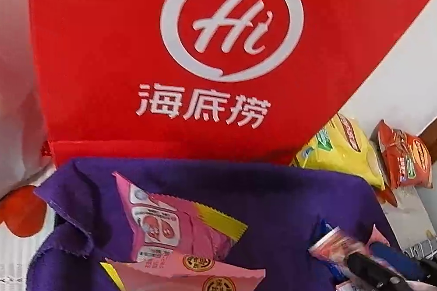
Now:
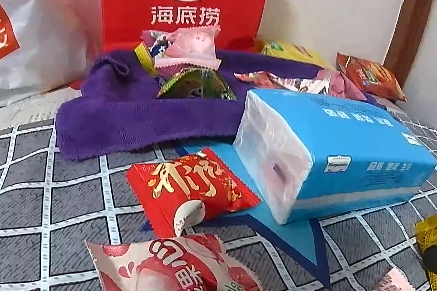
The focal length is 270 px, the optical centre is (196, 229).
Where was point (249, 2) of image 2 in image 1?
[325, 98]
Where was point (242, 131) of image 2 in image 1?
out of view
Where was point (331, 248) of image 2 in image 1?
out of view
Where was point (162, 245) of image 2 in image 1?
out of view
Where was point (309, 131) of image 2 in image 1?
out of view
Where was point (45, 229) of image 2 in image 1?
out of view
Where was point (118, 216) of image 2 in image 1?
out of view
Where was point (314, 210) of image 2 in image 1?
out of view
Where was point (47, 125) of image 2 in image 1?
out of view
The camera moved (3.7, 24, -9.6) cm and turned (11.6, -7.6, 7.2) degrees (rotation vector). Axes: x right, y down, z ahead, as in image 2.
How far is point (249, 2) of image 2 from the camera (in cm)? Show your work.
In image 1: (325, 98)
Lens distortion: too large to triangulate
Depth ≈ 27.3 cm
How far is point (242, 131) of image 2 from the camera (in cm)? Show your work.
In image 1: out of view, so can't triangulate
Depth ≈ 19.0 cm
